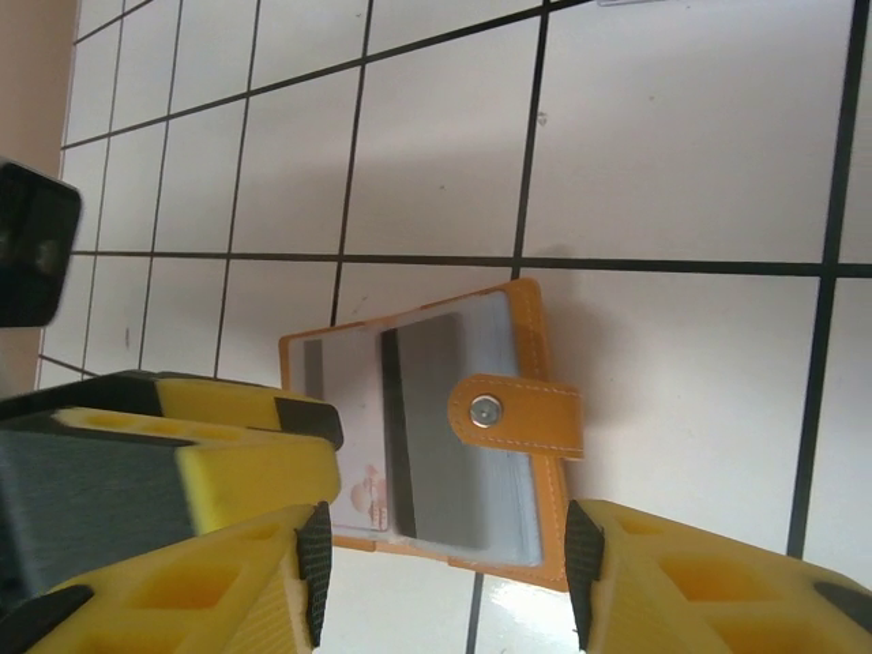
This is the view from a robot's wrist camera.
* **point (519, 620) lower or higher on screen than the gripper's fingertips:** lower
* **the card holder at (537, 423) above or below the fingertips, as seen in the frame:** above
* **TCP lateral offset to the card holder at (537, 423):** 3 cm to the right
